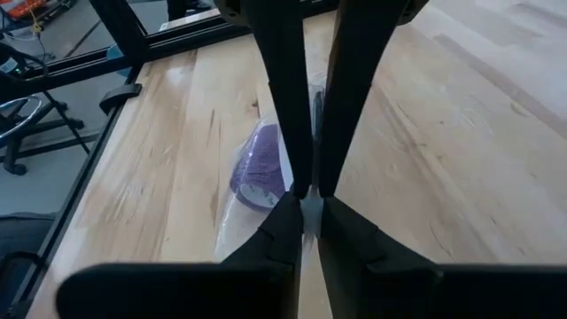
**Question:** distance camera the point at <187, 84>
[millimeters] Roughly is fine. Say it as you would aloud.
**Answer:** three hundred ninety-six millimetres

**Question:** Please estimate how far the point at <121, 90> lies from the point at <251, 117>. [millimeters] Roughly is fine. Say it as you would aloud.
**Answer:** two hundred twenty-two millimetres

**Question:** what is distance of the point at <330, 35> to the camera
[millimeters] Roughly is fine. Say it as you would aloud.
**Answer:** four hundred five millimetres

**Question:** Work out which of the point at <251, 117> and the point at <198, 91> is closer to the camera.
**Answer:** the point at <251, 117>

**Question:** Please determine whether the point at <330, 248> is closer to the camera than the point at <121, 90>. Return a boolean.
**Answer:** true

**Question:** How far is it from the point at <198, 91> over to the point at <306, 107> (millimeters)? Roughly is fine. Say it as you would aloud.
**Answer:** three hundred twenty-one millimetres

